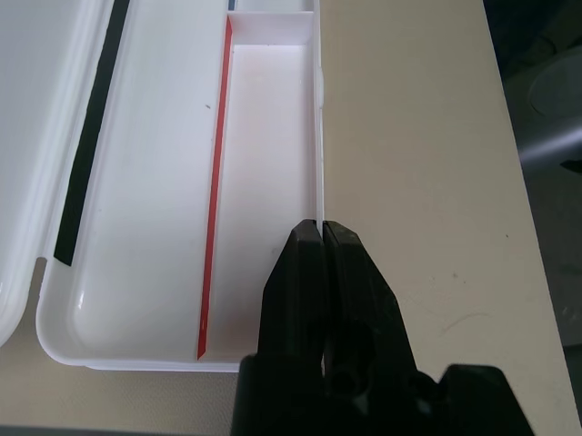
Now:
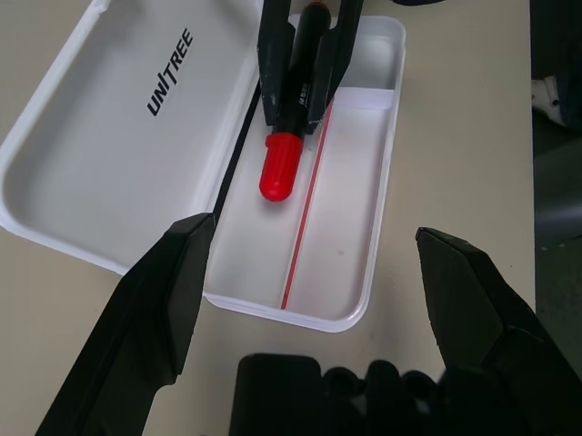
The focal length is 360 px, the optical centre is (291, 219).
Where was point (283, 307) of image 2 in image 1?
[201, 352]
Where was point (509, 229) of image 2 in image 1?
[494, 178]
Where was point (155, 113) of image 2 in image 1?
out of view
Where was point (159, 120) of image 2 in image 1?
out of view
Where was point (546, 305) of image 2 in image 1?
hidden
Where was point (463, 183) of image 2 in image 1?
[424, 125]
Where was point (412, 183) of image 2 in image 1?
[358, 134]
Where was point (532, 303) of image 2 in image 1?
[544, 274]
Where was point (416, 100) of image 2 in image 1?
[343, 25]
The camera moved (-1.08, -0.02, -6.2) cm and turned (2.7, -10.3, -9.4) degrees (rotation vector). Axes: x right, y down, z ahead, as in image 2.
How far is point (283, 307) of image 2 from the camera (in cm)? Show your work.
Same point in image 1: (201, 352)
Lens distortion: small
Corrected for the turn = (201, 352) rotated by (-2.7, 10.3, 9.4) degrees = (245, 356)
Disparity in y = 356 - 307 = 49 px
Pixels from centre = 356 - 219 = 137 px
Depth = (focal length * move down - pixels from centre * move ahead) / disparity = (360 * (-0.02) - 137 * (-6.2)) / 49 = (-7.2 - (-849.4)) / 49 = 842.2 / 49 = 17.2 cm
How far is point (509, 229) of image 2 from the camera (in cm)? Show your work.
Same point in image 1: (494, 178)
Lens distortion: small
Corrected for the turn = (494, 178) rotated by (-2.7, 10.3, 9.4) degrees = (593, 235)
Disparity in x = 593 - 509 = 84 px
Pixels from centre = 593 - 291 = 302 px
Depth = (focal length * move right - pixels from centre * move ahead) / disparity = (360 * (-1.08) - 302 * (-6.2)) / 84 = (-388.8 - (-1872.4)) / 84 = 1483.6 / 84 = 17.7 cm
